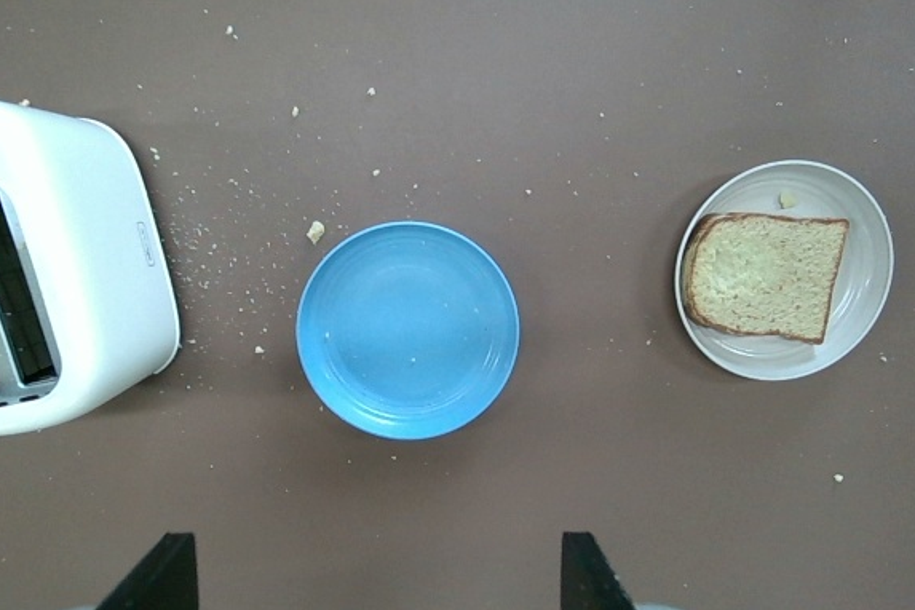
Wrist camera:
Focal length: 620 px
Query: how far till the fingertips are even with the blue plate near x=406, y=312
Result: 15.9 in.
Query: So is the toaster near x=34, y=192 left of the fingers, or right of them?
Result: Left, that's it.
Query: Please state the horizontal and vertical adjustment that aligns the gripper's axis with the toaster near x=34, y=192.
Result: It's 9.3 in to the left and 4.6 in up in the gripper's frame.
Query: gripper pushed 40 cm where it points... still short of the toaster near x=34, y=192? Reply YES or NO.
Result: NO.
